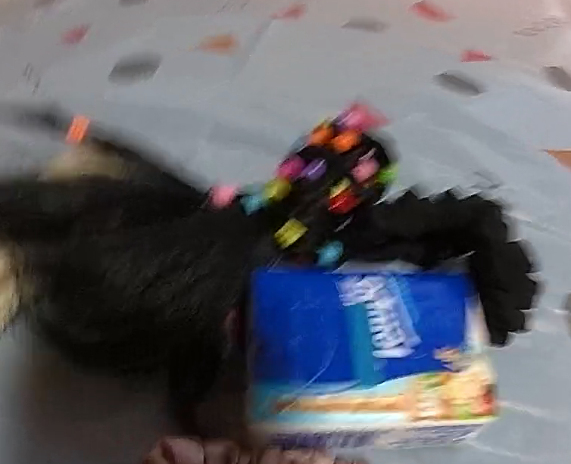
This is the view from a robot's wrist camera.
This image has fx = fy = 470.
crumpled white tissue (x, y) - Not in frame
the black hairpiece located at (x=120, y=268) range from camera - 13.9 cm
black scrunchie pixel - (x=491, y=253)
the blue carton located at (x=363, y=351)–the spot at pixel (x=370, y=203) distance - 5.3 cm
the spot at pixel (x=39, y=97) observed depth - 25.6 cm
